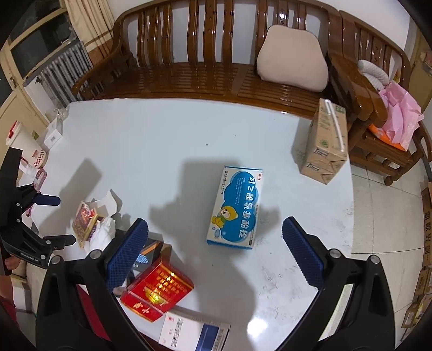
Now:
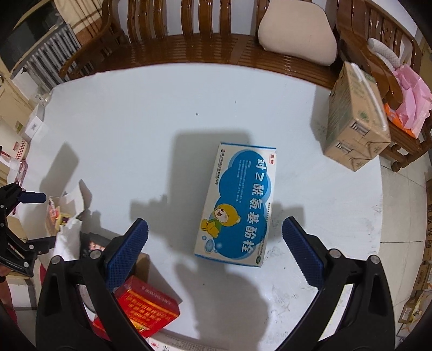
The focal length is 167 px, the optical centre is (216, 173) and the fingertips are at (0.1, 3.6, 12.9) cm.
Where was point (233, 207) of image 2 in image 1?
[233, 208]
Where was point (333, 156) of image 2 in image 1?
[307, 174]
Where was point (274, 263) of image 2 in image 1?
[263, 249]
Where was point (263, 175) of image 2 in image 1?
[253, 188]
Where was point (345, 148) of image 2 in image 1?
[315, 167]
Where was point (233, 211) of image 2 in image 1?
[233, 210]
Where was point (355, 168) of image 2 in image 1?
[326, 182]
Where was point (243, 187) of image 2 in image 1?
[240, 195]
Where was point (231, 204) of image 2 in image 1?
[232, 206]
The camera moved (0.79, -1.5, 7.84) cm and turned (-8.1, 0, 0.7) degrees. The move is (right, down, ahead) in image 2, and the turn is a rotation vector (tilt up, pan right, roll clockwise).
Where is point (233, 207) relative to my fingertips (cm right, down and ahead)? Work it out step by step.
Match in image 1: (233, 208)
Lens distortion: small
With the camera's turn undone = (233, 208) rotated by (8.1, 0, -0.7) degrees = (233, 184)
Disparity in y = 184 − 207 = -23 px
Pixels from centre = 184 − 173 = 11 px
Depth = (focal length × move down − pixels from centre × move ahead) ÷ disparity = (167 × (-1.5) − 11 × 7.84) ÷ (-23) = (-250.5 − 86.24) ÷ (-23) = -336.74 ÷ (-23) = 14.6 cm
Right of the camera ≈ 1.6 cm
Down from the camera ≈ 3.1 cm
Offset = (right, down, depth) − fingertips = (1.6, 3.1, 14.6) − (0.1, 3.6, 12.9) = (1.5, -0.5, 1.7) cm
Between the fingers? no
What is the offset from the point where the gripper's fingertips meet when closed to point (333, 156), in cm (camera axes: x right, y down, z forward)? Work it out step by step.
Match in image 1: (307, 174)
Lens distortion: too large to triangulate
Estimated depth ≈ 16.5 cm
Right of the camera ≈ 14.1 cm
Down from the camera ≈ -2.0 cm
Offset = (right, down, depth) − fingertips = (14.1, -2.0, 16.5) − (0.1, 3.6, 12.9) = (14.0, -5.6, 3.6) cm
Between the fingers? no
